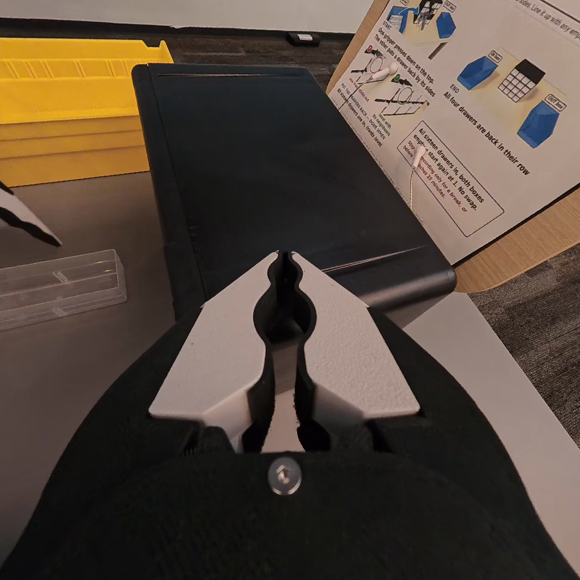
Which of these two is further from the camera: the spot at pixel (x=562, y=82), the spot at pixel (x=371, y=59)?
spot at pixel (x=371, y=59)
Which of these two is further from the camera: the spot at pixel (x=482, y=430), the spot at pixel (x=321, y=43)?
spot at pixel (x=321, y=43)
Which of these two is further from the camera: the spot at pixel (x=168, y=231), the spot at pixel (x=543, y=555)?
spot at pixel (x=168, y=231)
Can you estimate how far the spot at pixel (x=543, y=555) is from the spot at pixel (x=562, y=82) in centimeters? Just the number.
28.4
